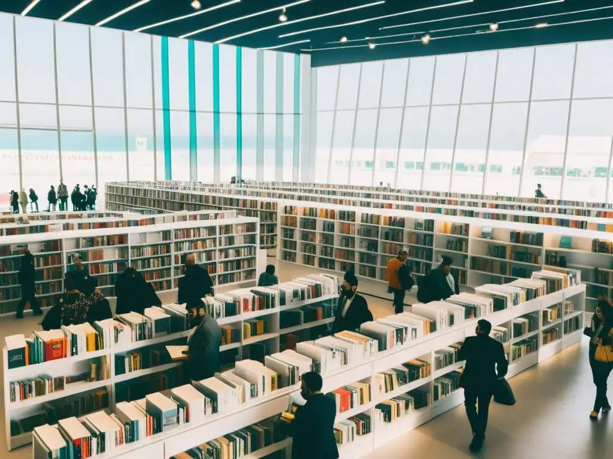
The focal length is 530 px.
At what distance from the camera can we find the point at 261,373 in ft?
14.1

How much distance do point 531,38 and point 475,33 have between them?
5.91ft

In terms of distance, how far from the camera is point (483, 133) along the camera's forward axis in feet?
63.4

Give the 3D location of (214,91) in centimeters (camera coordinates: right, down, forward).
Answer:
(-403, -608, 2339)

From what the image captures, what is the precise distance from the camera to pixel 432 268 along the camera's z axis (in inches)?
412

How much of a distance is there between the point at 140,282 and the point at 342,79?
741 inches

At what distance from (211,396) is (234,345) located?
2.28 m

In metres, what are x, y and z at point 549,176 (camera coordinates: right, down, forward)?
(8.27, -1.81, 18.17)

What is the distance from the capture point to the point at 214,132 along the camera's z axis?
23.8m

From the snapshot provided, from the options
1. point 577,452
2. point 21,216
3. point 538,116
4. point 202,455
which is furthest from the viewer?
point 538,116

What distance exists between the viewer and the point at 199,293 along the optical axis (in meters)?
7.49

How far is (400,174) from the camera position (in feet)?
71.7

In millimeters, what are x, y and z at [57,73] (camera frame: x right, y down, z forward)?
(-9069, -5686, 19438)

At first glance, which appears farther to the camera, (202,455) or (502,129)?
(502,129)

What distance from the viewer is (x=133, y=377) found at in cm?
548

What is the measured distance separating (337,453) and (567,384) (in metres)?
3.90

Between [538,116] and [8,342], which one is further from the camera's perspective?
[538,116]

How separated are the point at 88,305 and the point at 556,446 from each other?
5059mm

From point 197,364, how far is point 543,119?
1657 cm

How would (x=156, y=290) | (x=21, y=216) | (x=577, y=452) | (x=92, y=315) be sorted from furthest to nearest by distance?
(x=21, y=216) > (x=156, y=290) > (x=92, y=315) > (x=577, y=452)

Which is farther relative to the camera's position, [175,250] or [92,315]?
[175,250]

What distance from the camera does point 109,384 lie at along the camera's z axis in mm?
5301

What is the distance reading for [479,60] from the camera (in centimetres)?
1925
